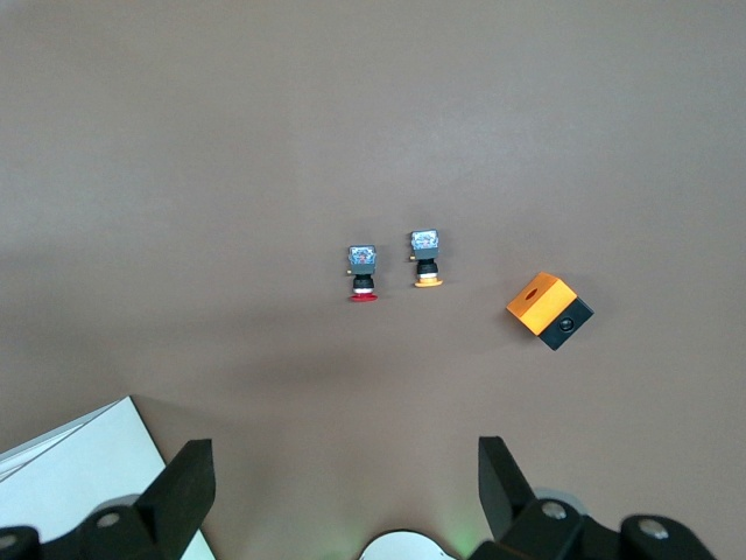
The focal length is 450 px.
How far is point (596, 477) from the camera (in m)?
0.681
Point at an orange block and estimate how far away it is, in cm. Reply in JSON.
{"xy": [548, 296], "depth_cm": 57.0}
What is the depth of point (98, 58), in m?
0.623
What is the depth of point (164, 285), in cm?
66.8
